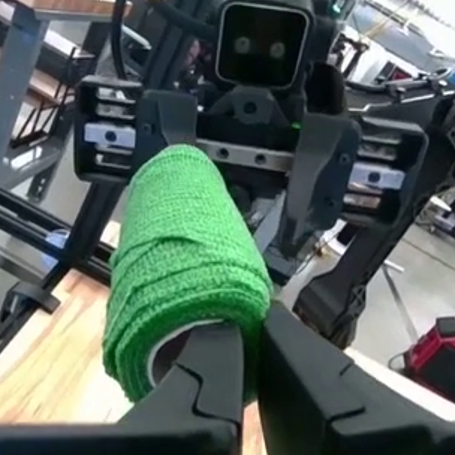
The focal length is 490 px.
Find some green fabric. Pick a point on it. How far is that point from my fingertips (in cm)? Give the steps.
Where the fingertips would meet: at (242, 327), depth ≈ 10.9 cm
Green fabric: at (190, 277), depth ≈ 9.7 cm
Forward = object depth − fingertip depth = 9.7 − 10.9 = -1.2 cm
Right of the fingertips ≈ -1.1 cm
Down from the fingertips ≈ -1.2 cm
Total distance = √(forward² + right² + down²) = √((-1.2)² + (-1.1)² + (-1.2)²) = 2.0 cm
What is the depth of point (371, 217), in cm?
26.3
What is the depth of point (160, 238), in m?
0.109
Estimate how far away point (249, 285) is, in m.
0.096
